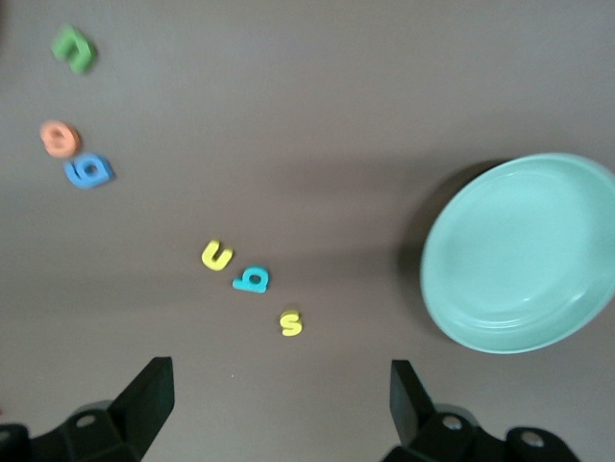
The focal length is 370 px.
Q1. Is the green plate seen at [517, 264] higher or lower than the gripper's aim point in the wrist camera, and by what distance? [mm] Use a full sentence.
A1. In the gripper's frame, the green plate sits relative to its pointing line, up or down, at 5 mm up.

Q2. remaining TCP advance to the green plate? [mm] Use a full sentence.
A2. The forward distance from the fingertips along the approach axis to the green plate is 203 mm.

Q3. right shift needed to reach the green plate?
A3. Yep

